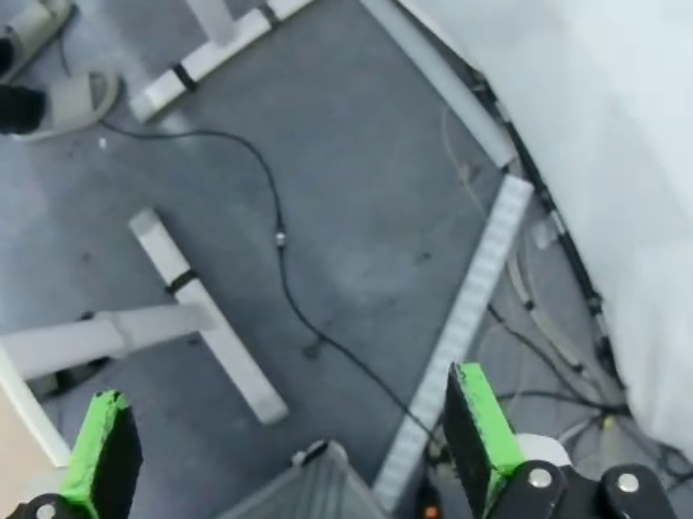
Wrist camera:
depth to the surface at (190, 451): 1.122 meters
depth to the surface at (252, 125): 1.165 meters
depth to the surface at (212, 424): 1.124 meters
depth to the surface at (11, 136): 1.202 meters
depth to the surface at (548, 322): 1.082 meters
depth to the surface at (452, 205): 1.133 meters
